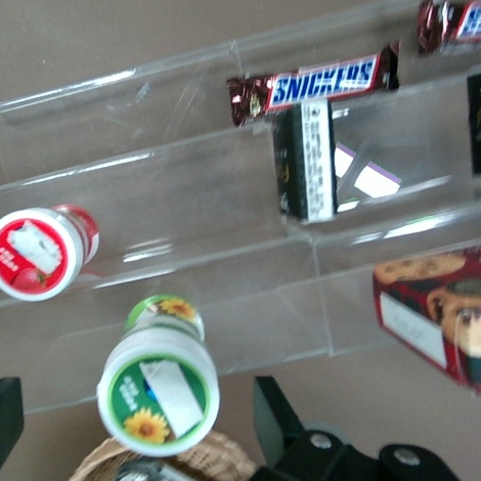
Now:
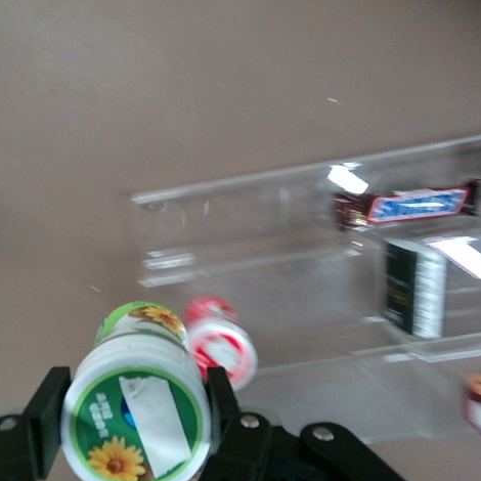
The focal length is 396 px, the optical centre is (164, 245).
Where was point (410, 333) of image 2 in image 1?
[306, 219]
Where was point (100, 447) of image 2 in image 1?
moved
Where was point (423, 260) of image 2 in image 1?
[307, 115]
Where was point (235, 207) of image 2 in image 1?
[116, 111]
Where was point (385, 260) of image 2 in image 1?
[273, 136]
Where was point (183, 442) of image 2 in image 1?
moved
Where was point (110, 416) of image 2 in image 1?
moved
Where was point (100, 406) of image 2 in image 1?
moved
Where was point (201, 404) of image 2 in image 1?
moved
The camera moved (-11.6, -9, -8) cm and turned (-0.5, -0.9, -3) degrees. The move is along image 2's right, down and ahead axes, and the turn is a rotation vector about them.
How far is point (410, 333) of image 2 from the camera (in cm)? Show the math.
In image 1: (306, 219)
Lens distortion: small
Corrected for the turn = (306, 219) rotated by (0.5, 0.9, 3) degrees = (314, 223)
Disparity in y = 223 - 333 = -110 px
Pixels from centre = 223 - 245 = -22 px
Depth = (focal length * move down - pixels from centre * move ahead) / disparity = (396 * (-9) - (-22) * (-8)) / (-110) = (-3564 - 176) / (-110) = -3740 / (-110) = 34.0 cm
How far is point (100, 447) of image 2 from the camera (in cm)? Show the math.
In image 1: it moved, so can't triangulate
Depth by eye ≈ 13.5 cm
